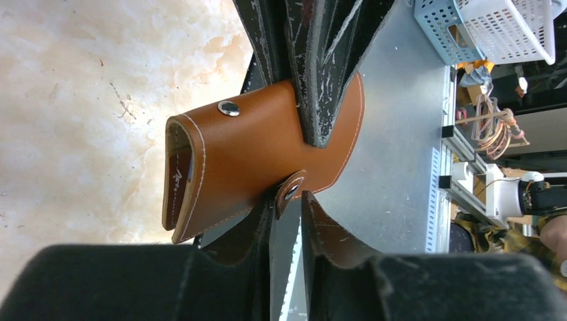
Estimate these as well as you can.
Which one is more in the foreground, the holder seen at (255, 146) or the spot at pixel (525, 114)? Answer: the holder seen at (255, 146)
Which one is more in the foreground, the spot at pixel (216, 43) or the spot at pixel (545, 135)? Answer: the spot at pixel (216, 43)
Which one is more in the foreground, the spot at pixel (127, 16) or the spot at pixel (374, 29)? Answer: the spot at pixel (374, 29)
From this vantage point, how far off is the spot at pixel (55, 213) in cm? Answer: 19.6 centimeters
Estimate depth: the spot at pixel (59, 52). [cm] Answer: 20.6 centimeters
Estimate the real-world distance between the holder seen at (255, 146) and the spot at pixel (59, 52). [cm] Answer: 20.1 centimeters
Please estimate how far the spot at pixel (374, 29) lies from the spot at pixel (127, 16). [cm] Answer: 21.9 centimeters
